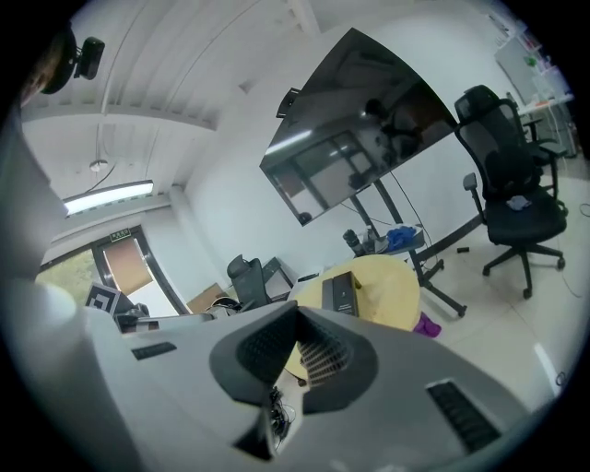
Q1. What's the distance to the telephone near 343,291 from the camera position?
A1. ~39.5 cm.

Q2. How far back from the lens is pixel 200,233?
A2. ~204.2 cm.

Q3. What's the depth to pixel 179,300?
A3. ~172.4 cm.

Q4. As seen in the photo, which lies farther from the camera: pixel 422,193 or pixel 265,109?
A4. Pixel 265,109.

Q5. For this image, determine the depth of pixel 353,138.
A5. ~59.4 cm.

Q6. Could you work out the distance between the telephone near 343,291 and pixel 353,138?
A6. ~70.9 cm.

